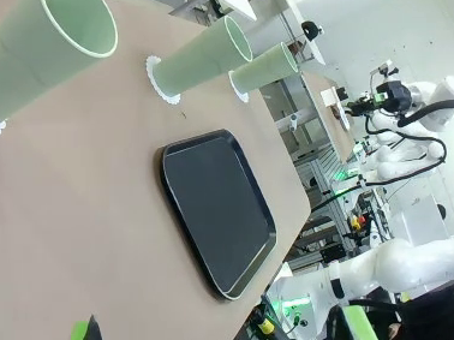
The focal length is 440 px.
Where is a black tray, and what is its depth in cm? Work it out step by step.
Position in the image: (213, 190)
Opposite edges: (189, 139), (252, 277)
Size in the image = sqrt((252 - 189)^2 + (277 - 139)^2) = 152 px
Real size: about 26.6 cm
Distance from the camera = focal length * real size / size in the image = 440 * 26.6 / 152 = 77.0 cm
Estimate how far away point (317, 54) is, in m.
3.70
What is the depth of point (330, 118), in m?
2.70
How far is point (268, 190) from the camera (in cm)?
103.2
